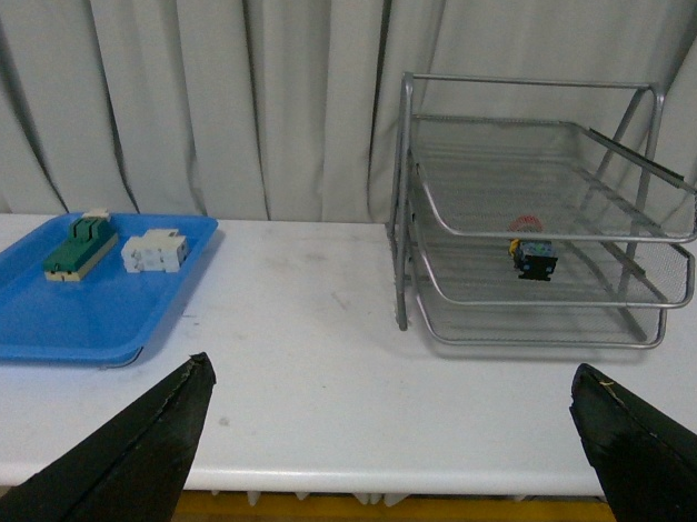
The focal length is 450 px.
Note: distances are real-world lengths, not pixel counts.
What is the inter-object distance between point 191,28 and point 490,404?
57.8cm

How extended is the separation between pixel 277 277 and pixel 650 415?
1.792 feet

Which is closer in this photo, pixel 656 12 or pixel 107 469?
pixel 107 469

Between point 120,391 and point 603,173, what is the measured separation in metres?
0.656

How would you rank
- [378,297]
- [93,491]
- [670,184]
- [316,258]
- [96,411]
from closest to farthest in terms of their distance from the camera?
[93,491] < [96,411] < [670,184] < [378,297] < [316,258]

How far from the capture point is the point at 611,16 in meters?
0.580

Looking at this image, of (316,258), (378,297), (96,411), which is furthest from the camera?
(316,258)

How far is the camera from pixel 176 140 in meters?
0.654

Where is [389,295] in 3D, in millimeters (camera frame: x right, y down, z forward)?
(53, 45, 574)

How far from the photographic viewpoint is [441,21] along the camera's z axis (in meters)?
0.579

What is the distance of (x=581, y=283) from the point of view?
591mm

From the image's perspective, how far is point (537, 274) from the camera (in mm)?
555

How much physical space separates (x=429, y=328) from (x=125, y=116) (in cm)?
52.8

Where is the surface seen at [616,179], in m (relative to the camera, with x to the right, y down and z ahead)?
(0.374, -0.114, 0.619)

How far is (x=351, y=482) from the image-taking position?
0.351 m

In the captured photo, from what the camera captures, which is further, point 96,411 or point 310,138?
point 310,138

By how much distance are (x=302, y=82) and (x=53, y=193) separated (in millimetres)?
445

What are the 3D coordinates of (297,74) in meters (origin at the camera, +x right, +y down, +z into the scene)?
(-0.070, -0.255, 0.608)

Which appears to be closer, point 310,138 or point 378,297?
point 378,297

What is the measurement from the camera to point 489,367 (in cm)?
46.6

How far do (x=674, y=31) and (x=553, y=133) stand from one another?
18.7 centimetres

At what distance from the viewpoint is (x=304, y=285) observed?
1.934ft

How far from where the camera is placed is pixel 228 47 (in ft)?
1.926
